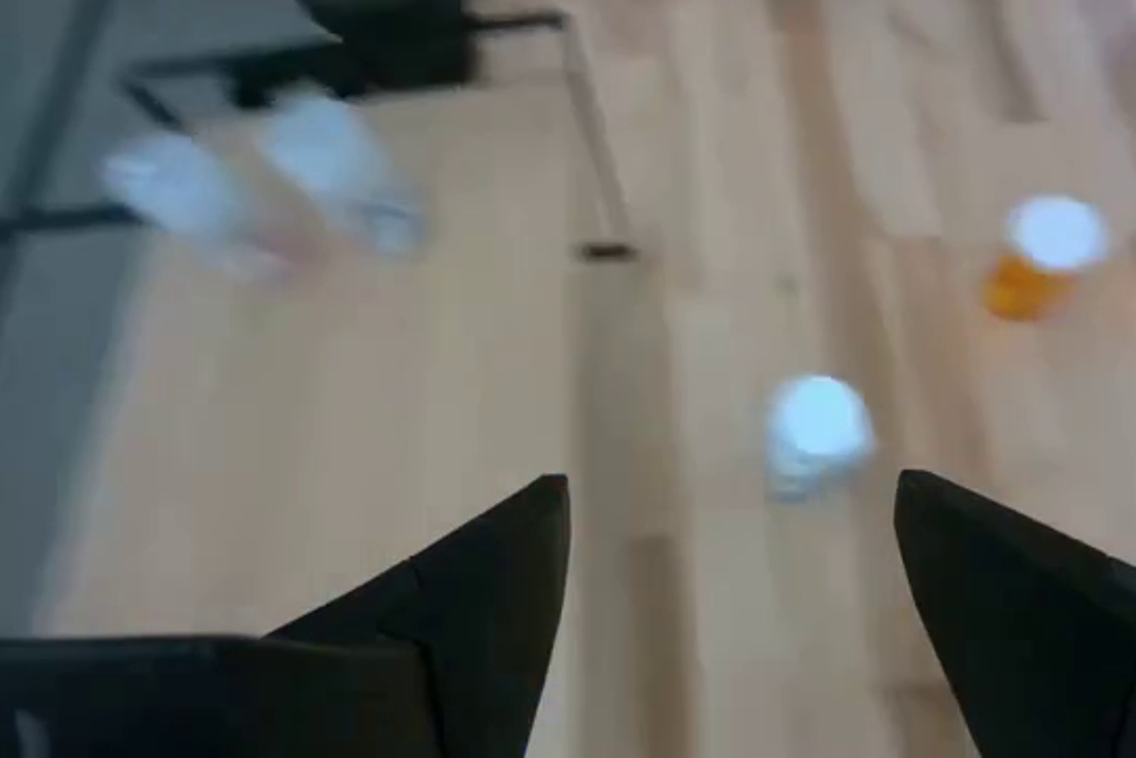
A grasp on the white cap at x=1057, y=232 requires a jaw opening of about 0.049 meters.
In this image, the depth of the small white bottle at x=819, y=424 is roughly 0.310 meters.
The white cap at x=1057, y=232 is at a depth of 0.354 meters.
